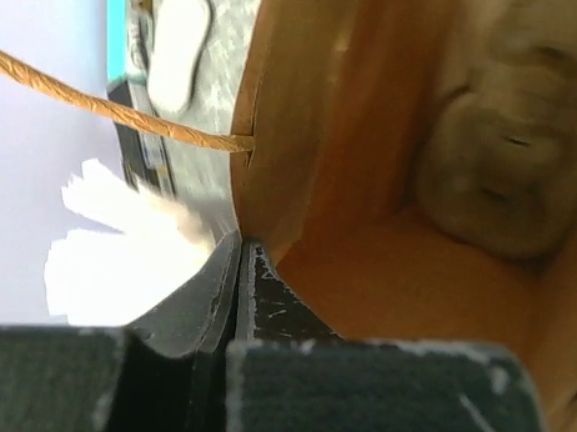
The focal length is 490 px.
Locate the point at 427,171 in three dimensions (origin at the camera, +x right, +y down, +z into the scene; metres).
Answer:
(0.094, -0.031, 0.336)

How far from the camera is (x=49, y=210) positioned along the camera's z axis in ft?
1.862

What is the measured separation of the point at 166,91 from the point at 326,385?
0.622 meters

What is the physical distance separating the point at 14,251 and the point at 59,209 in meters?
0.073

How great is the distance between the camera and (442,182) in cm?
33.1

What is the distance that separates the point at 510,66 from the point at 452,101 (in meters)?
0.039

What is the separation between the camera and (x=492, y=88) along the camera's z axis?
30.8 centimetres

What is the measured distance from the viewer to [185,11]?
1.905 ft

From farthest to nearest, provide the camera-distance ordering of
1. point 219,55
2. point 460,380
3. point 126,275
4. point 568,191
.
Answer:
point 219,55 → point 126,275 → point 568,191 → point 460,380

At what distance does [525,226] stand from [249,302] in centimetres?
26.3

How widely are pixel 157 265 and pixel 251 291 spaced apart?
0.277m

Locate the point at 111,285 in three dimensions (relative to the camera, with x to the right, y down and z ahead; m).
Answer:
(-0.132, 0.052, 0.363)

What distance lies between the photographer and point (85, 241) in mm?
362

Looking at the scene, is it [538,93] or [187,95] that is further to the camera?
[187,95]

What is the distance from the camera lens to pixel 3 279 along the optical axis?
0.519m

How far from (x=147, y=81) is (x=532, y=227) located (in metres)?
0.505

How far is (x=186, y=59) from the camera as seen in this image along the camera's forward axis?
0.584 metres

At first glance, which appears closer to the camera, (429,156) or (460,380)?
(460,380)

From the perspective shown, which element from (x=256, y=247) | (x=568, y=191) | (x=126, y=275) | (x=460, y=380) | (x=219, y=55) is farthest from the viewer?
(x=219, y=55)

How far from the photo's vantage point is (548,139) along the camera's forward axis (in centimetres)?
29.7

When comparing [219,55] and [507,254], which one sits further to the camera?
[219,55]

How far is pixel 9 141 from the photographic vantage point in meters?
0.533

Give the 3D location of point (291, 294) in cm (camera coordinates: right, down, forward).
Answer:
(0.1, 1.5, 9.7)
